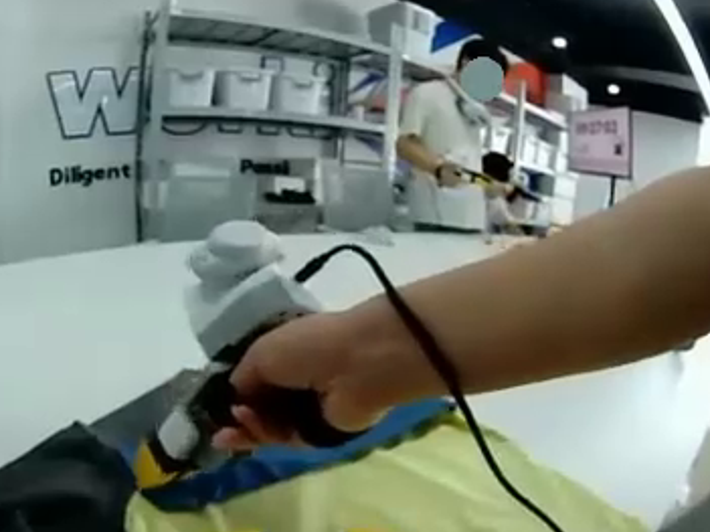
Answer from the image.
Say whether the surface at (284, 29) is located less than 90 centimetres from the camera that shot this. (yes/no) no
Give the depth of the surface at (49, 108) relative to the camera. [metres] approximately 2.019 metres
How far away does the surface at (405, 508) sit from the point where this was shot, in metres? approximately 0.284 metres
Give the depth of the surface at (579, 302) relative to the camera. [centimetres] approximately 16.7 centimetres
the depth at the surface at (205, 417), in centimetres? approximately 22.0 centimetres
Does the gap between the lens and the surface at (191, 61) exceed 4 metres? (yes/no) no
